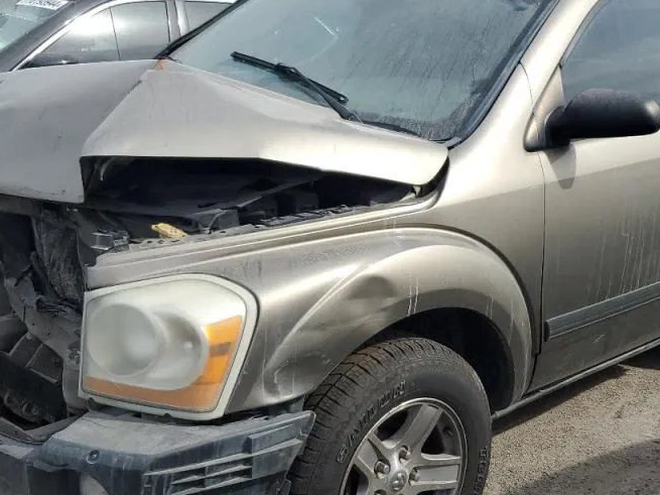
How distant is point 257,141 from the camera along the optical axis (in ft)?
8.39

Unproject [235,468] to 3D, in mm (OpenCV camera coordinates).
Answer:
(-213, 497, 2221)

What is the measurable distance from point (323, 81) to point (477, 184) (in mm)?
695

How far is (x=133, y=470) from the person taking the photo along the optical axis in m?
2.11

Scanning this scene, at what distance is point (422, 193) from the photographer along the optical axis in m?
2.77

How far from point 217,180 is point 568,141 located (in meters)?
1.09

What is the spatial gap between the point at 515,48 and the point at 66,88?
1351mm

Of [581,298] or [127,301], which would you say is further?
[581,298]

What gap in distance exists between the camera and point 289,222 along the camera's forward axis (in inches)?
99.7

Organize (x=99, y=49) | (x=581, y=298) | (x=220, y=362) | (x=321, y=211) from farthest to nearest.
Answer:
(x=99, y=49) → (x=581, y=298) → (x=321, y=211) → (x=220, y=362)

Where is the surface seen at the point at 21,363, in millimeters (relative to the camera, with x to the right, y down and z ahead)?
(-949, 358, 3063)

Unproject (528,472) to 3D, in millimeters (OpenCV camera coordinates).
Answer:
(729, 825, 3589)

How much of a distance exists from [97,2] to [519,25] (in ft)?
10.8

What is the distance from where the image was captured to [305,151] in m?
2.59

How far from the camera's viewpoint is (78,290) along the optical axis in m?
2.92

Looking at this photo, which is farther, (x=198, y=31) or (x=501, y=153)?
(x=198, y=31)

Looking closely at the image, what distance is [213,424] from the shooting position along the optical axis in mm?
2269

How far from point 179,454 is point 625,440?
7.58ft

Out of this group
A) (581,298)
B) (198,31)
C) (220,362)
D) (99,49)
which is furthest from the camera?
(99,49)

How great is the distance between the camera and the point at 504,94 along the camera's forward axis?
2.95m

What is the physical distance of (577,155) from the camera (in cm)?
310

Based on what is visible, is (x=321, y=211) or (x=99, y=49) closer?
(x=321, y=211)

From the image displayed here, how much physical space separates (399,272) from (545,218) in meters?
0.67
